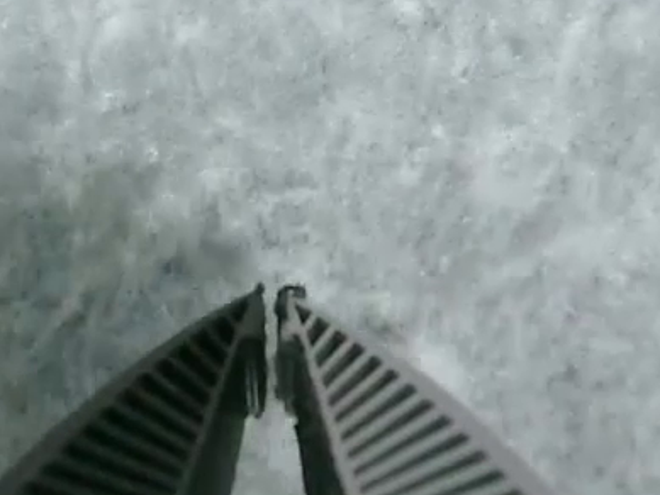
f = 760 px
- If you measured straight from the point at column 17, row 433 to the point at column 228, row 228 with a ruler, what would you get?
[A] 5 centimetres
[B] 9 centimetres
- [A] 5 centimetres
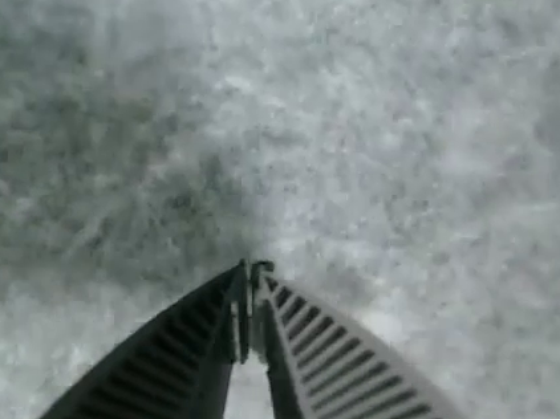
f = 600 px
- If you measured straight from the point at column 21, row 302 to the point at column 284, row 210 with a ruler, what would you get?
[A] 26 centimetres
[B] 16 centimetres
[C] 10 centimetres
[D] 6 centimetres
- [D] 6 centimetres
